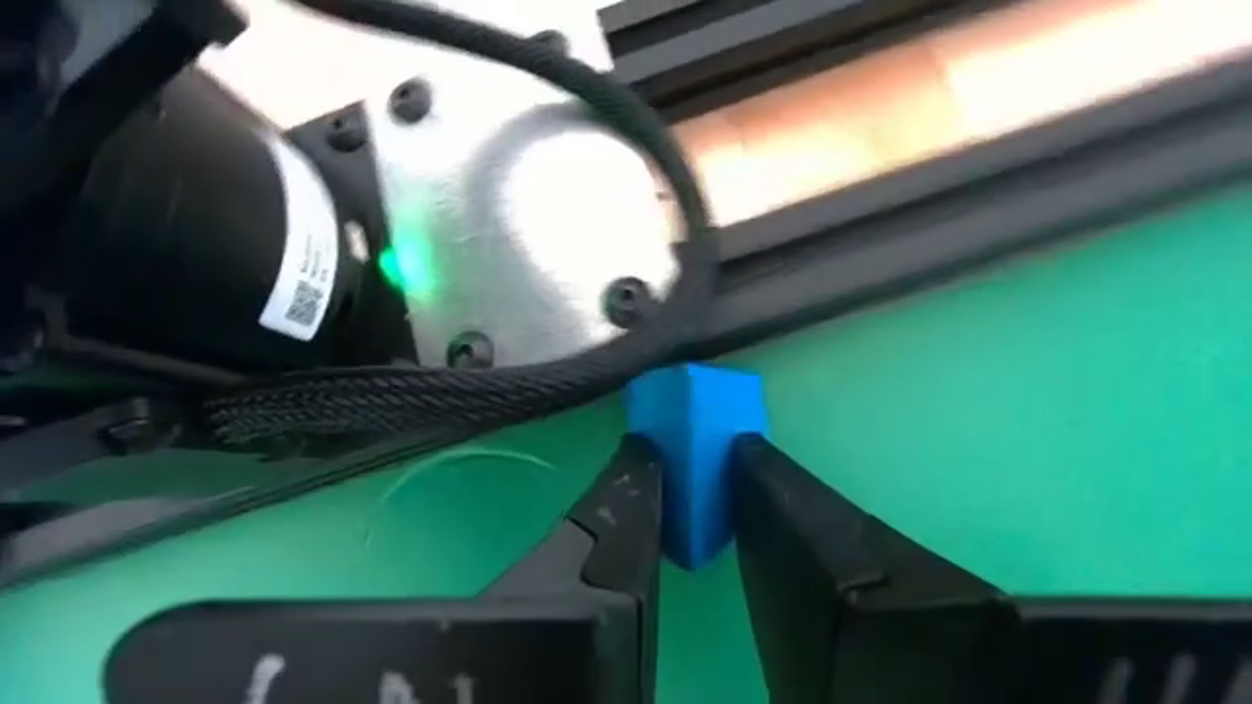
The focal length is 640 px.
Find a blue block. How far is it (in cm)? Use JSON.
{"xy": [693, 401], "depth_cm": 9.6}
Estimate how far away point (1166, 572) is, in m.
0.10
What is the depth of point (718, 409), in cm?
9.9
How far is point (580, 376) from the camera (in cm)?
10.0
